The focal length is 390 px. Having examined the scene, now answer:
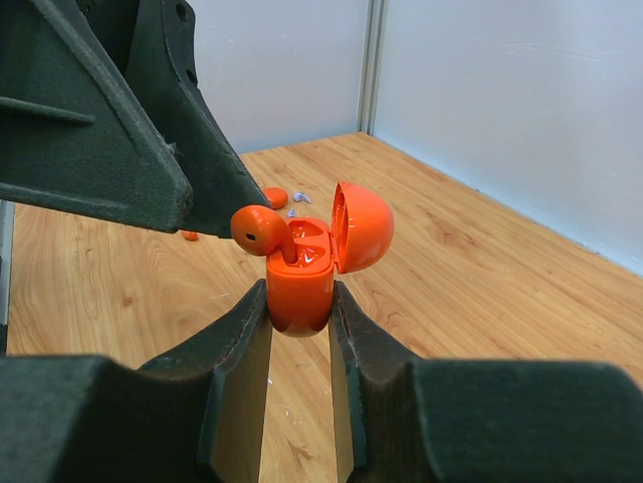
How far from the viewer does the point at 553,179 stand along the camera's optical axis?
1.997 ft

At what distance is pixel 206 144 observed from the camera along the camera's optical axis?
5.41 inches

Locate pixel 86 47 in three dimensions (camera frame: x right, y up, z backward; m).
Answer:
(-0.058, 0.048, -0.096)

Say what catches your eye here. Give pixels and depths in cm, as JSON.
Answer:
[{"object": "orange earbud", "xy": [256, 229], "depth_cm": 10.4}, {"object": "orange charging case", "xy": [299, 287], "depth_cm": 10.8}, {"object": "tiny lavender earbud", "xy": [302, 197], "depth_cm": 65.2}]

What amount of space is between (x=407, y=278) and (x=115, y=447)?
47.8 cm

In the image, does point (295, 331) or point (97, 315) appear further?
point (97, 315)

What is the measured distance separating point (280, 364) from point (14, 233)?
44.6cm

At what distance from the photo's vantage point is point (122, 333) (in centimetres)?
40.5

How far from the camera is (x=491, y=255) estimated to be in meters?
0.546

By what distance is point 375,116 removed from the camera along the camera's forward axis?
0.941 meters

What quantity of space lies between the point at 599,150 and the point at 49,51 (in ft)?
2.112

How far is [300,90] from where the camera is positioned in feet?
2.750

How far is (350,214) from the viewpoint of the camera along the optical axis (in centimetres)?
10.8

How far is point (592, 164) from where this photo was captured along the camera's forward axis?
0.554 m

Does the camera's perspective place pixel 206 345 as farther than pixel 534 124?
No

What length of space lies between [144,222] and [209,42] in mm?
713

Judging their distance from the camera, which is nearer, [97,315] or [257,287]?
[257,287]

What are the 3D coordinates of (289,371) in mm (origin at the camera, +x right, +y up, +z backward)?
(-28, -127, -375)
